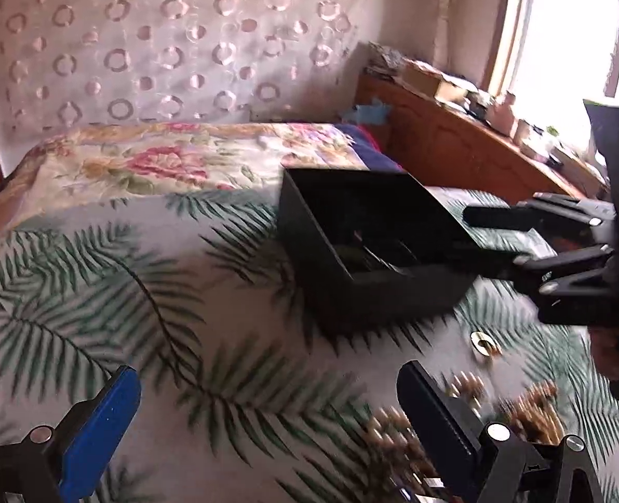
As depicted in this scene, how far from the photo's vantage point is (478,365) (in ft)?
0.685

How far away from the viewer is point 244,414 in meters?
0.153

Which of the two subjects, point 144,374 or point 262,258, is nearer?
point 144,374

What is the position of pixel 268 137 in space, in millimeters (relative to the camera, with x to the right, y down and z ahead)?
(-158, -467, 1236)

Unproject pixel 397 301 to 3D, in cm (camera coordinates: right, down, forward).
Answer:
(5.6, 3.1, 19.6)

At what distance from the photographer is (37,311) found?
162 mm

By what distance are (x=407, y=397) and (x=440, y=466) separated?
0.099 ft

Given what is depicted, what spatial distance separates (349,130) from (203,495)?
153.1 centimetres

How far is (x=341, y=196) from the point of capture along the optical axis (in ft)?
0.925

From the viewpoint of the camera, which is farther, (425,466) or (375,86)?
(375,86)

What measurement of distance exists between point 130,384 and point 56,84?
2.104 m

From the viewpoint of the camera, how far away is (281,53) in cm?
175.0

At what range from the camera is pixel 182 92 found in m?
1.683

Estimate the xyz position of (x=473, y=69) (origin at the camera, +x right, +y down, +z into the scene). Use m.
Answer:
(1.096, -1.188, 1.631)

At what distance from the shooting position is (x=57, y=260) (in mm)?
202

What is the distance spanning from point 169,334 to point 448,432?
16.7cm

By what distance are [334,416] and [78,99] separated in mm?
2102

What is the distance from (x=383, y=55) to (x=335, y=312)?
2.204 m

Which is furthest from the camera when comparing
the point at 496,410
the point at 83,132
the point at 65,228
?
the point at 83,132

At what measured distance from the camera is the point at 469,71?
1.667 metres

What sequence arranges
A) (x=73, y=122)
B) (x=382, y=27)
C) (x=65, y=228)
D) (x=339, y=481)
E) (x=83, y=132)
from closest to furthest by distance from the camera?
(x=339, y=481)
(x=65, y=228)
(x=83, y=132)
(x=73, y=122)
(x=382, y=27)

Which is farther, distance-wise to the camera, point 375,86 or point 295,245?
point 375,86

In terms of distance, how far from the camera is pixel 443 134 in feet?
5.020
